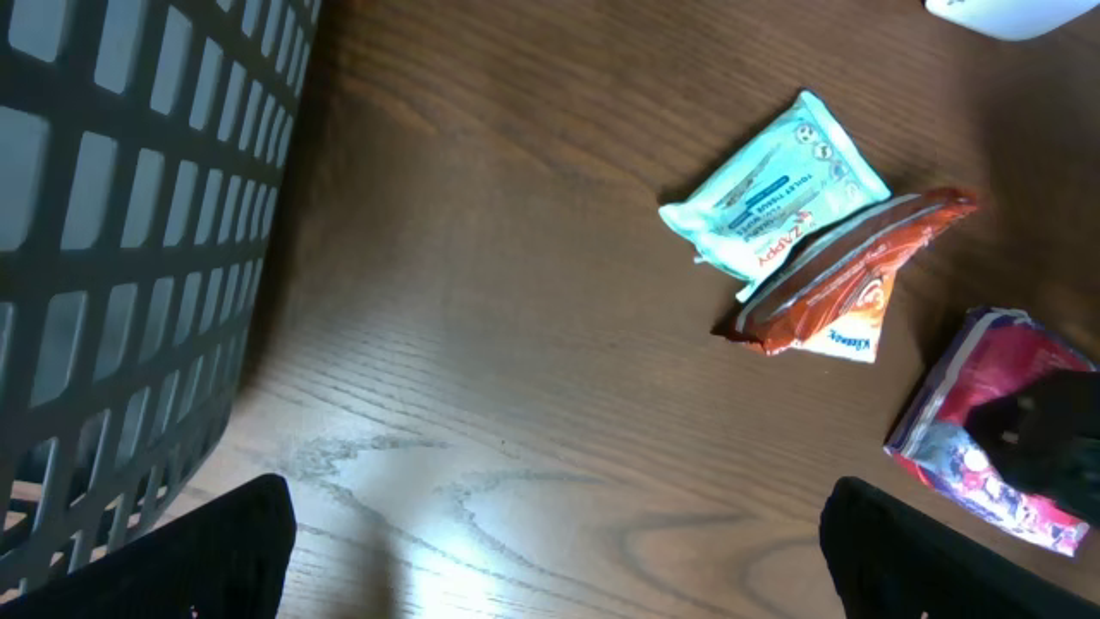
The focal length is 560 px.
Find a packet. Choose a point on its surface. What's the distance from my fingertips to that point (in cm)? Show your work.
Where the fingertips would meet: at (548, 508), depth ≈ 9.5 cm
Packet: at (796, 181), depth ≈ 33.8 cm
Forward = object depth - fingertip depth = 33.8 - 9.5 = 24.3 cm
Right of the fingertips ≈ 14.8 cm
Down from the fingertips ≈ -11.3 cm
Total distance = √(forward² + right² + down²) = √(24.3² + 14.8² + (-11.3)²) = 30.6 cm
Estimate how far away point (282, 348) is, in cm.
33.2
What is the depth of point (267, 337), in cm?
33.0
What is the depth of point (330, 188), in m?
0.33
